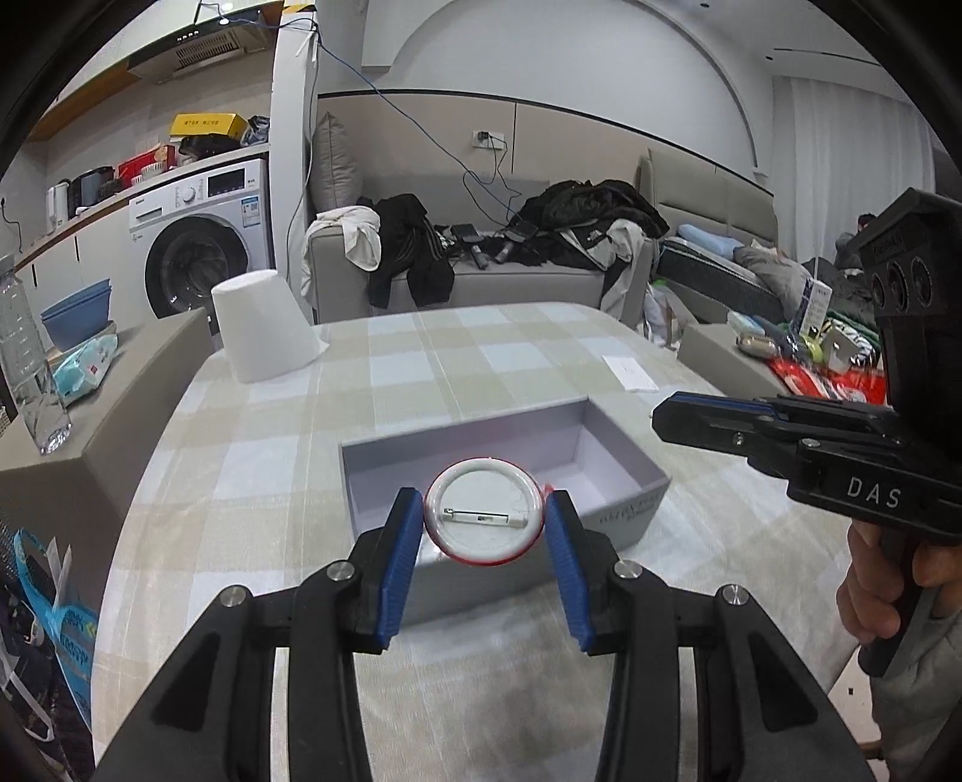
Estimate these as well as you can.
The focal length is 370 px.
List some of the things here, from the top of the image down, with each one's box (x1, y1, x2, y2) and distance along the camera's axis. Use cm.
gray pillow: [309, 112, 363, 212]; 113.4 cm
gray sofa: [306, 175, 656, 328]; 107.8 cm
black jacket: [512, 180, 670, 239]; 133.9 cm
black jacket: [368, 194, 455, 309]; 120.8 cm
gray pillow: [734, 247, 811, 321]; 119.2 cm
white paper roll: [212, 270, 328, 383]; 38.0 cm
gray sofa: [678, 324, 789, 399]; 45.7 cm
white paper card: [602, 356, 658, 391]; 45.5 cm
gray cardboard box: [341, 398, 670, 624]; 25.2 cm

